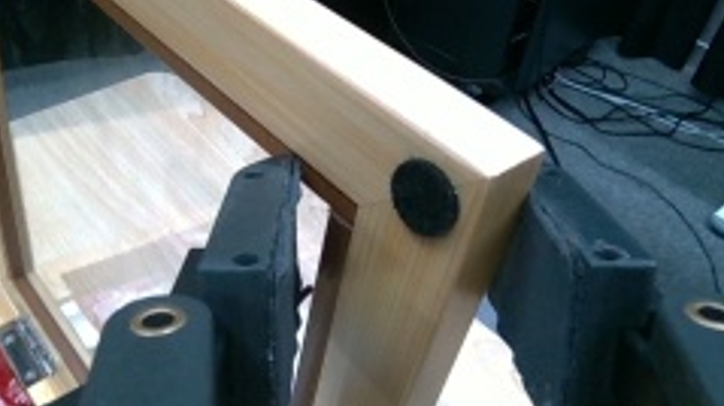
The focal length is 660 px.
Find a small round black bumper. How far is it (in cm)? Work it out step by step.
Location: (425, 198)
Edge pixels: (396, 170), (453, 228)
Size in pixels = sqrt((453 - 396)^2 + (228 - 170)^2) = 81 px
Real size ≈ 1.0 cm
Distance = focal length * real size / size in pixels = 660 * 1.0 / 81 = 8.1 cm
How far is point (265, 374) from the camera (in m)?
0.073
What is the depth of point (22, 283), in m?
0.321
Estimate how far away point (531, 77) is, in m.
1.723
